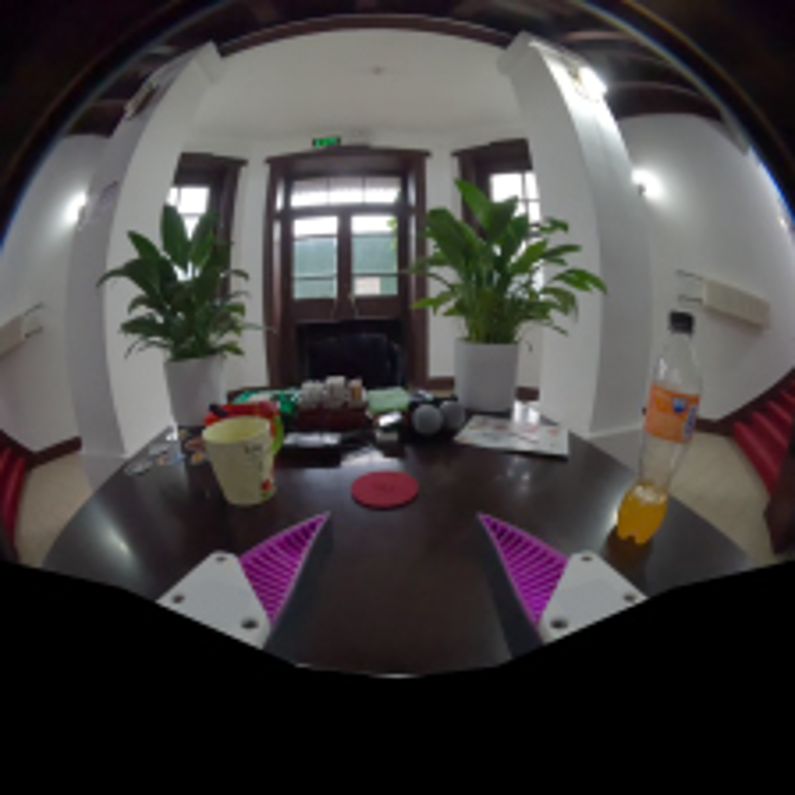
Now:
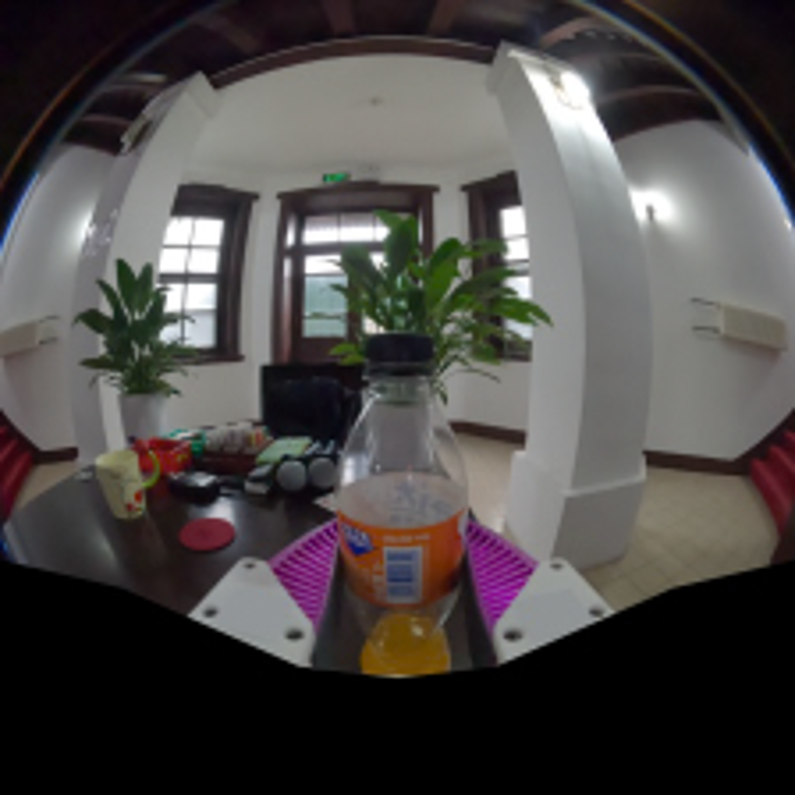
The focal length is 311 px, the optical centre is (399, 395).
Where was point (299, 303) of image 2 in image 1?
[289, 266]
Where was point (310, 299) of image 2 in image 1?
[299, 262]
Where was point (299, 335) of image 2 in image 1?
[289, 297]
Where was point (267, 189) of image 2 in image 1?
[256, 154]
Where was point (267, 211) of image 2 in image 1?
[256, 176]
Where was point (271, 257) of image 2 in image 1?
[261, 221]
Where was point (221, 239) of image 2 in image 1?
[207, 206]
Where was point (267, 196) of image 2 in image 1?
[256, 161]
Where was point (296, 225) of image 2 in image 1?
[284, 189]
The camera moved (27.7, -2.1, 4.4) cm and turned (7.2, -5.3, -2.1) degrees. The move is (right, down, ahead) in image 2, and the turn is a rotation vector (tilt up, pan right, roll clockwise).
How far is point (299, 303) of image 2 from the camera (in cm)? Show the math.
Match in image 1: (289, 266)
Lens distortion: too large to triangulate
Depth: about 360.5 cm
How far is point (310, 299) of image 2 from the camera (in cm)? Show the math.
Match in image 1: (299, 262)
Lens distortion: too large to triangulate
Depth: about 362.8 cm
